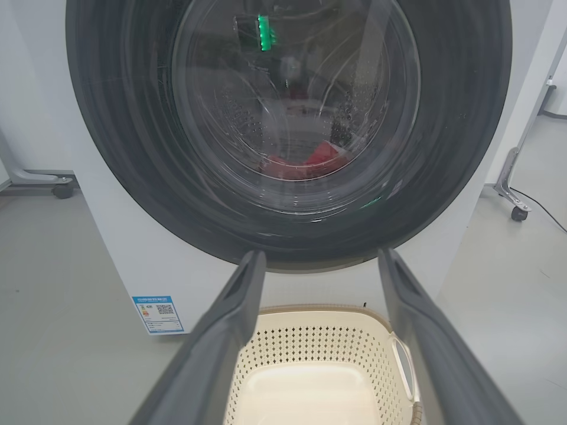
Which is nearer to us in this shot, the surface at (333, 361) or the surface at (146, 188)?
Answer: The surface at (146, 188) is closest.
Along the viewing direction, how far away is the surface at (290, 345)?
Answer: Around 501 mm.
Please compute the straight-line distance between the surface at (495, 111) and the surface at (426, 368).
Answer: Around 371 mm, point to point.
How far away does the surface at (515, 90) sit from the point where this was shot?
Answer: The surface at (515, 90) sits about 342 mm away.
